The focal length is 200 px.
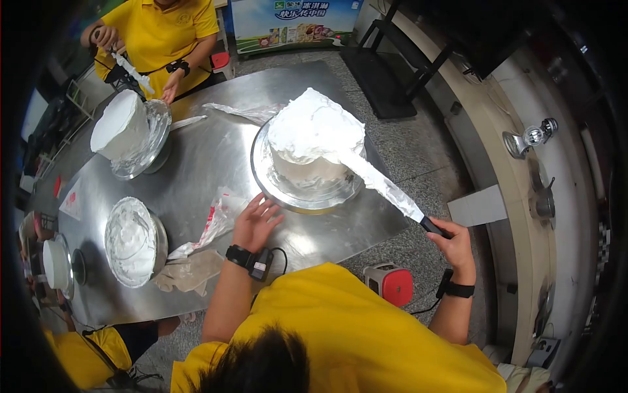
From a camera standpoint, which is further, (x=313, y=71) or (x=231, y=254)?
(x=313, y=71)

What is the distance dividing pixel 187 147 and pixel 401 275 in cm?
122.4

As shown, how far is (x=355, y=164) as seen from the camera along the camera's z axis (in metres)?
0.37

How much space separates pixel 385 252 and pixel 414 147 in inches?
37.39

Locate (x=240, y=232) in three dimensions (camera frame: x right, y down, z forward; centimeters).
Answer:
(-16.0, 6.4, 38.0)

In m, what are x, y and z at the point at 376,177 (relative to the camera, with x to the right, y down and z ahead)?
(0.106, -0.042, 0.361)

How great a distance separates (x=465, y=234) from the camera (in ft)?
0.99

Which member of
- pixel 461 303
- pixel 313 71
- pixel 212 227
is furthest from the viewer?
pixel 313 71

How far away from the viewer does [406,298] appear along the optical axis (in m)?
1.05

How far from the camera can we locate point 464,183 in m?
1.62

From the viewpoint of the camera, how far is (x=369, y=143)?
0.67 meters

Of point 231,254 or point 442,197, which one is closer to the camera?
point 231,254

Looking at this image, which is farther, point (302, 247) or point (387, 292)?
point (387, 292)

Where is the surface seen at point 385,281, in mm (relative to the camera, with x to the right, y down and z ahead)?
(387, 479, 1067)

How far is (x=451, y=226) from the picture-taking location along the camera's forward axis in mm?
320

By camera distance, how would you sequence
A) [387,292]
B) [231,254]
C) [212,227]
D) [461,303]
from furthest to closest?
1. [387,292]
2. [212,227]
3. [231,254]
4. [461,303]

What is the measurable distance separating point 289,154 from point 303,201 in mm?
132

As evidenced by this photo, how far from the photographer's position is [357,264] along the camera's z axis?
4.366ft

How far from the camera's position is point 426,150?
1593mm

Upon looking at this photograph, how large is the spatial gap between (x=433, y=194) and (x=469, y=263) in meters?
1.42

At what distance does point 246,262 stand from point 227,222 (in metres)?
0.18

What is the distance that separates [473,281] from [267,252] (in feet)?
1.41

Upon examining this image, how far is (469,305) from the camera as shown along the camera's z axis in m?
0.27
